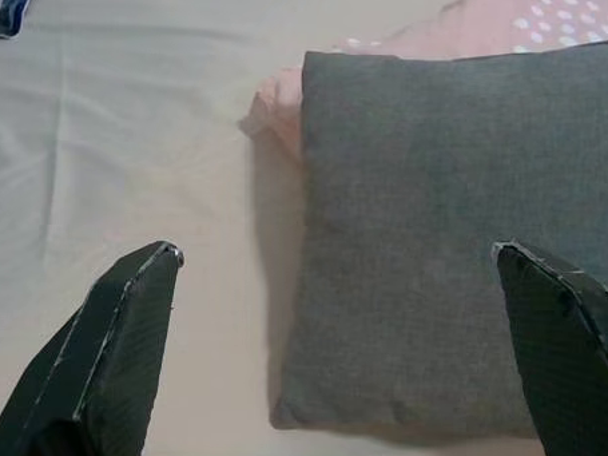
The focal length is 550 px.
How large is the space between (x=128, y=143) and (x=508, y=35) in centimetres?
41.0

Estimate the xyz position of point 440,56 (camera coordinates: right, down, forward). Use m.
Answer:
(0.124, -0.156, 0.489)

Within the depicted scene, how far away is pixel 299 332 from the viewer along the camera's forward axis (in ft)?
1.29

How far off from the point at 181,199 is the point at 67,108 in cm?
23.3

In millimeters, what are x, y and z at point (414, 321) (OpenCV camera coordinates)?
(67, 56, 332)

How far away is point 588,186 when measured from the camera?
29.6cm

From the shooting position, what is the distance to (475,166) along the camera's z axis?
32.2 centimetres

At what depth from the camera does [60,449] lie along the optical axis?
0.226 feet

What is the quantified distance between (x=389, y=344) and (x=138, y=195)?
0.33 m

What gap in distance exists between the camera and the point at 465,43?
0.49 metres

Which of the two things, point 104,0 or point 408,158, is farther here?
point 104,0

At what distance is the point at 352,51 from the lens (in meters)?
0.53

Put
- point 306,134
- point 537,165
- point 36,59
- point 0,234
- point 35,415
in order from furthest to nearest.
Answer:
point 36,59
point 0,234
point 306,134
point 537,165
point 35,415

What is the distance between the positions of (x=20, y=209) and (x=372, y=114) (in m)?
0.40

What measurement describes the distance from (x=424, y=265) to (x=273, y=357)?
0.17m

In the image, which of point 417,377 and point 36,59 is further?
point 36,59

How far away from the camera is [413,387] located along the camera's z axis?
336 mm

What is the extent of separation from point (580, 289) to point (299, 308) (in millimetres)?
316

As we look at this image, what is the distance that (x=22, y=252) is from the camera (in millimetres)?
529

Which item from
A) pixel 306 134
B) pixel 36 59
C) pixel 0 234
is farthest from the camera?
pixel 36 59

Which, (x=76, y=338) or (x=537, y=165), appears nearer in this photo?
(x=76, y=338)

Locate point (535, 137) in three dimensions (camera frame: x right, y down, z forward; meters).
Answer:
(0.134, -0.053, 0.314)

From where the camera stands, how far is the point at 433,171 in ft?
1.09
